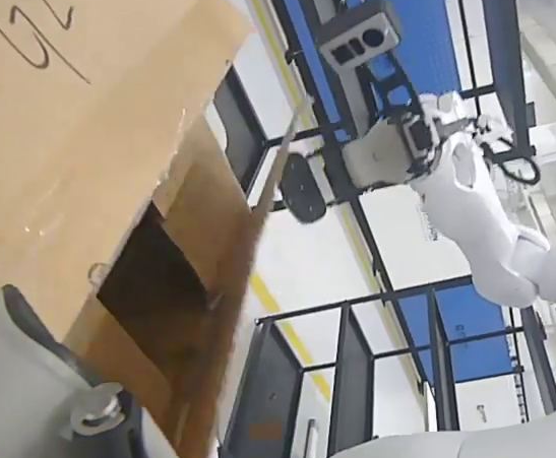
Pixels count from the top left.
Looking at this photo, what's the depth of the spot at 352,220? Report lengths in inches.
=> 141.1
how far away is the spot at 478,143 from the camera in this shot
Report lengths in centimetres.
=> 48.6
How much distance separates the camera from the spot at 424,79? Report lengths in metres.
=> 3.035
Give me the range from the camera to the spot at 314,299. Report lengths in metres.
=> 2.718
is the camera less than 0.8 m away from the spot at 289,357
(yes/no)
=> no
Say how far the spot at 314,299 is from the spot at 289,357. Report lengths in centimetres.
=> 66.7
